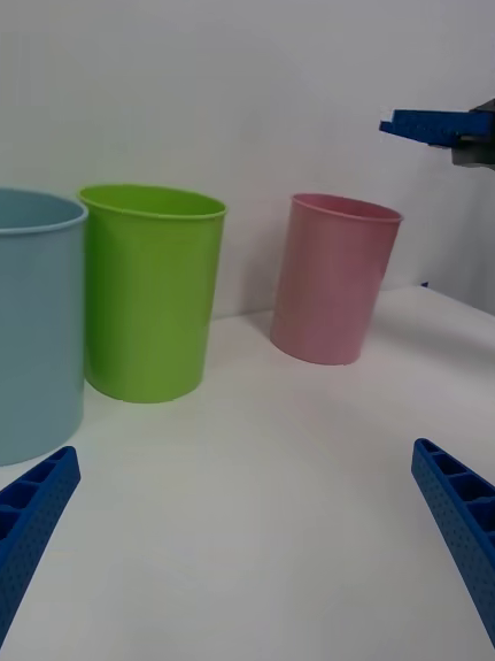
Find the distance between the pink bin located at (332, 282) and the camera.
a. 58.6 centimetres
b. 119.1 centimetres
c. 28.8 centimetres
a.
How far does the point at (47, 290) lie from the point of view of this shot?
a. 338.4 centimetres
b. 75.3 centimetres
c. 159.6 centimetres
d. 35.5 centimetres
d.
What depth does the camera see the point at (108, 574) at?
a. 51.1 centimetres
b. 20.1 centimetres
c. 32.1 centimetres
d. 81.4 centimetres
c.
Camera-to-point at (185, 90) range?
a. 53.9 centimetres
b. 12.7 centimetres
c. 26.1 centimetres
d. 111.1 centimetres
a.
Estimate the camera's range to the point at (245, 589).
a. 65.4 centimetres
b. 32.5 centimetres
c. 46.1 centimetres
b.
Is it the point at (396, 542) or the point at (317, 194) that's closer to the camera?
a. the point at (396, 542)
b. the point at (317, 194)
a.
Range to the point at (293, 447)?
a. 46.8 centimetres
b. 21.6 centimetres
a.
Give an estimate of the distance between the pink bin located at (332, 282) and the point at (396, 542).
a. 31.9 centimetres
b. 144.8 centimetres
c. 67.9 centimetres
a.
